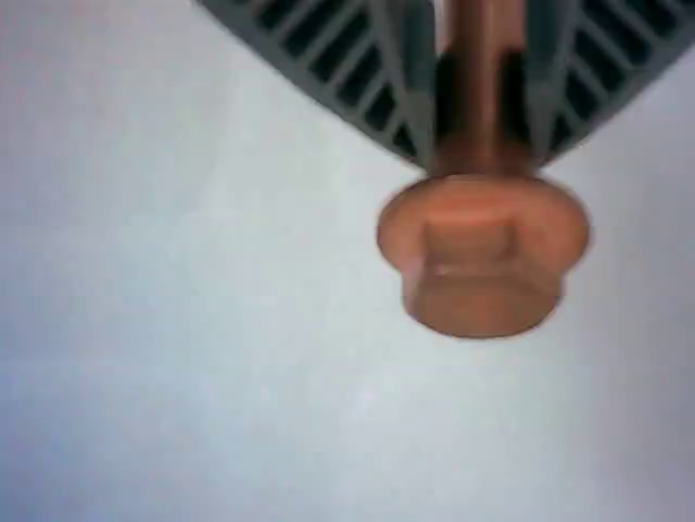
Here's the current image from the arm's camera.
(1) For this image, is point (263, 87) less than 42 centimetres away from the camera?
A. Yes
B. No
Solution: A.
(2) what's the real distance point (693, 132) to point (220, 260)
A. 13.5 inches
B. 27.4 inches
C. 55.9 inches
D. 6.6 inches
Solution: D.
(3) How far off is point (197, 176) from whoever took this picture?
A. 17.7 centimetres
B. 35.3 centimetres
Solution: A.
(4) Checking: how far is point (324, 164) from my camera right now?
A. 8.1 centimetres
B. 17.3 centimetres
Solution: B.
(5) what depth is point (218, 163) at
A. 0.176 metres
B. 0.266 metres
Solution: A.
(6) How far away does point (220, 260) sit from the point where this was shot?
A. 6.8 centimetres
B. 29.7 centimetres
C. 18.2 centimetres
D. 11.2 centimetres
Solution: C.
